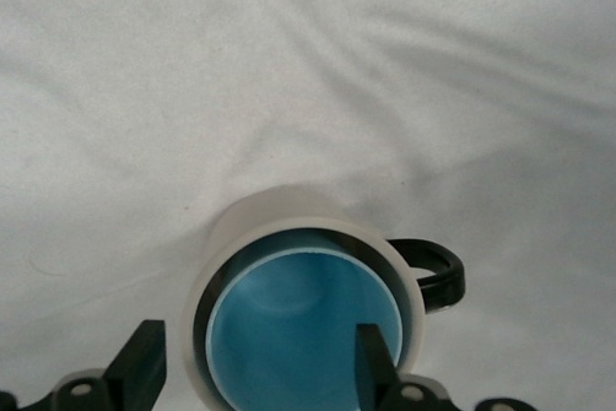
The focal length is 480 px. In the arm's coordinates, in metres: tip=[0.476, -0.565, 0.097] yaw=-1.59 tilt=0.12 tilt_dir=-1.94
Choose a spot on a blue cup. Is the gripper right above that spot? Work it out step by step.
Blue cup: at (300, 344)
Where the gripper would land: (250, 271)
Error right in the image ≈ 0.022 m
Error up in the image ≈ -0.028 m
Image right, in the arm's axes = (cos(yaw), sin(yaw)) = (cos(-1.59), sin(-1.59)) = (-0.019, -1.000)
Image up, in the arm's axes = (-sin(yaw), cos(yaw)) = (1.000, -0.019)
Move = error right · image right + error up · image up = 0.022 · (-0.019, -1.000) + (-0.028) · (1.000, -0.019) = (-0.028, -0.021) m
Goal = tip + move = (0.476, -0.565) + (-0.028, -0.021) = (0.448, -0.586) m
Length of the move = √((-0.028)² + (-0.021)²) = 0.035 m
Lined up (within 0.02 m)? 0.035 ≥ 0.02, so no
